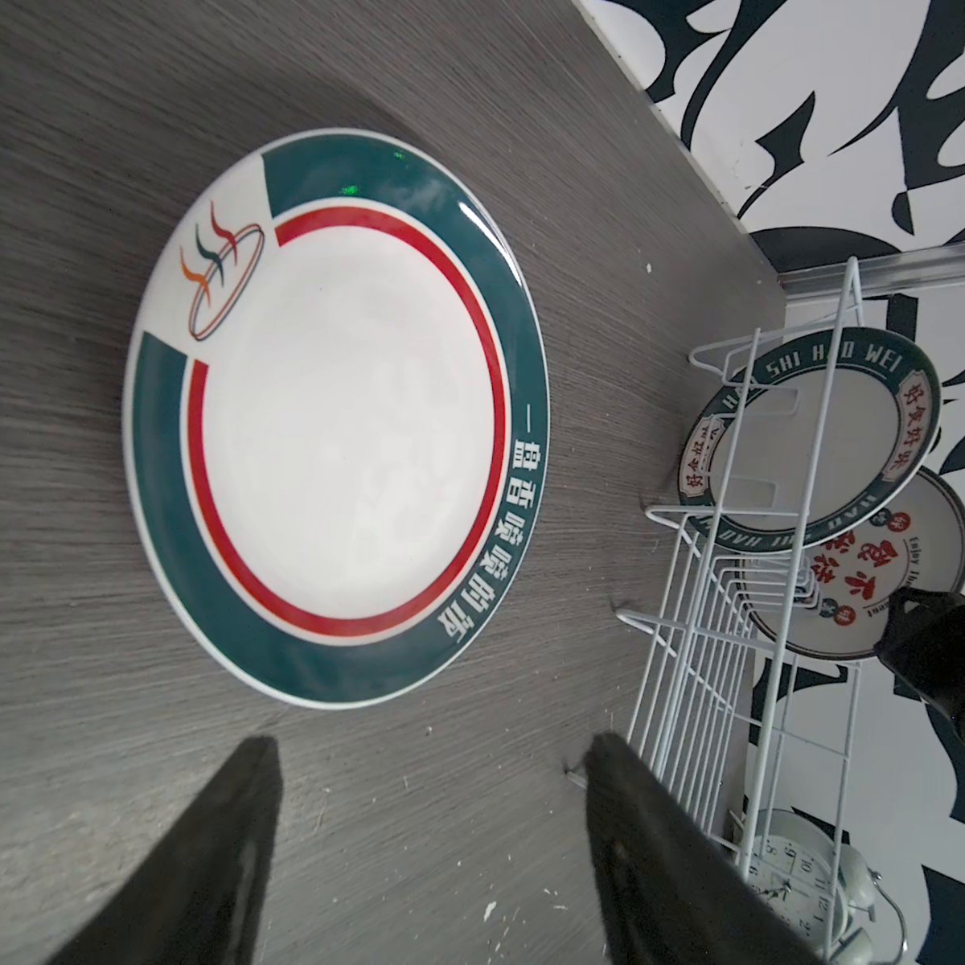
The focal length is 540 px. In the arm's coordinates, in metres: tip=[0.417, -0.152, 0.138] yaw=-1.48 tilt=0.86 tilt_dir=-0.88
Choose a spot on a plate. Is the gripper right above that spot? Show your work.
Plate: at (335, 383)
Spot straight below the gripper: (205, 641)
Error right in the picture ≈ 0.058 m
Error up in the picture ≈ 0.077 m
Picture right, in the arm's axes = (cos(yaw), sin(yaw)) = (cos(-1.48), sin(-1.48)) = (0.091, -0.996)
Picture up, in the arm's axes = (-sin(yaw), cos(yaw)) = (0.996, 0.091)
Move = error right × picture right + error up × picture up = 0.058 × (0.091, -0.996) + 0.077 × (0.996, 0.091) = (0.082, -0.051) m
New position = tip + move = (0.417, -0.152) + (0.082, -0.051) = (0.499, -0.203) m
Length of the move = √(0.082² + (-0.051)²) = 0.097 m
Lined up (within 0.02 m)? 0.097 ≥ 0.02, so no
